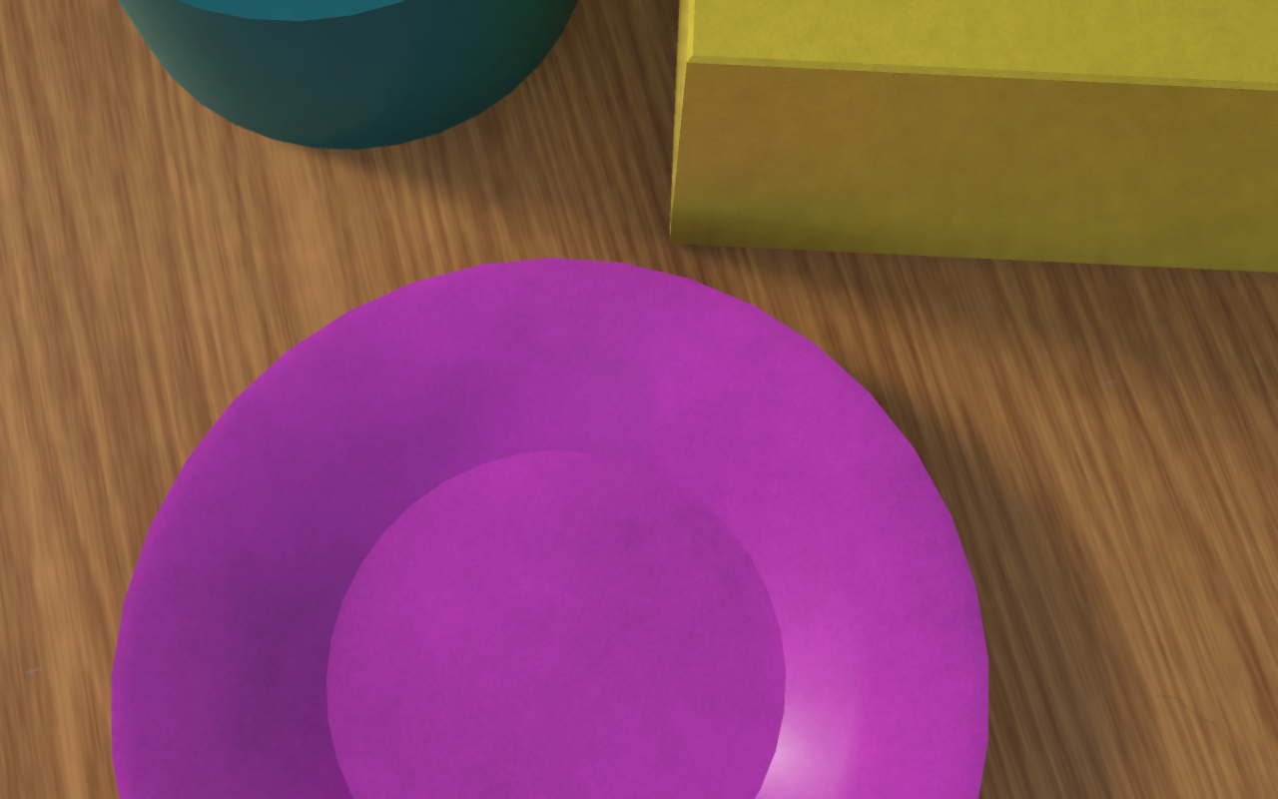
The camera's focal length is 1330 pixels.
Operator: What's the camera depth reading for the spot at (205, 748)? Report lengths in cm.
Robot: 22.2 cm.
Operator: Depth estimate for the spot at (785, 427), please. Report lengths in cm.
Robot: 23.9 cm.
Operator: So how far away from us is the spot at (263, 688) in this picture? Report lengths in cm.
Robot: 23.0 cm.
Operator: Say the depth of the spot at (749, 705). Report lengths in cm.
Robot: 23.5 cm.
